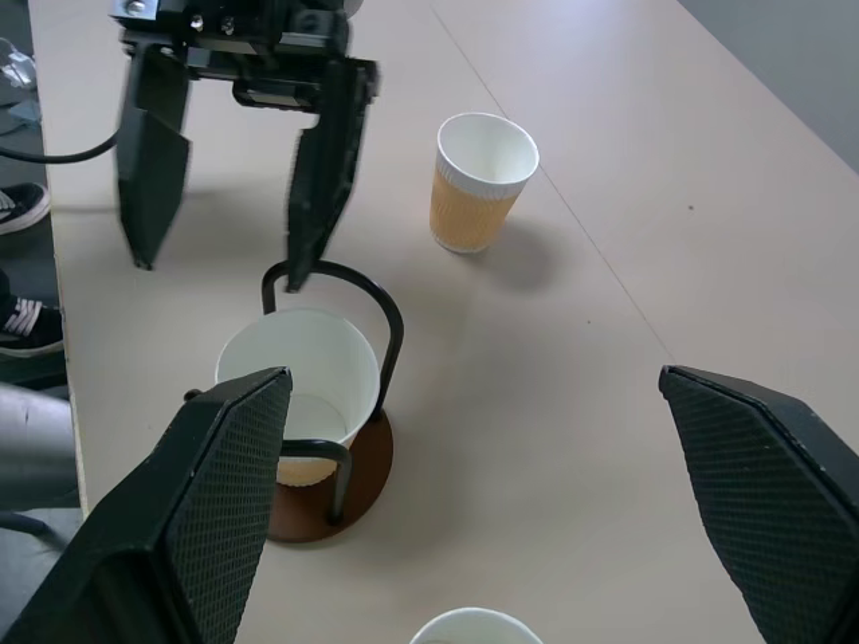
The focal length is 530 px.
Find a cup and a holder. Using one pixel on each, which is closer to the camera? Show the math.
Cup: at (487, 157), depth ≈ 38.8 cm
Holder: at (299, 522), depth ≈ 28.2 cm
Compare the depths: 28.2 < 38.8
Answer: holder
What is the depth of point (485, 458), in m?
0.325
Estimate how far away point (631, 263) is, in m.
0.437
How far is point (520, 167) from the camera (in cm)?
37.3
